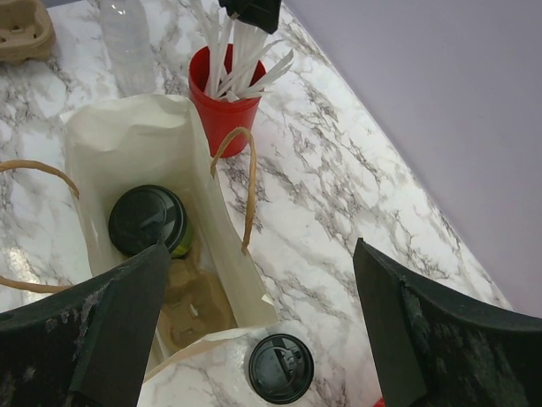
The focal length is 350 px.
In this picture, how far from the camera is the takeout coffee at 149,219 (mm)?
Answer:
398 millimetres.
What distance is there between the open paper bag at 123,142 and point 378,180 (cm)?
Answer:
47.3 centimetres.
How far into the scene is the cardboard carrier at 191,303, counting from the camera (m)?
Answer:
0.485 metres.
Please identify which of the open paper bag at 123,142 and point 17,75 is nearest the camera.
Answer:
The open paper bag at 123,142.
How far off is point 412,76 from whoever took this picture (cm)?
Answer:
59.6 centimetres.
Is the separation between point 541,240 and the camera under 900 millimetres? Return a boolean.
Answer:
True
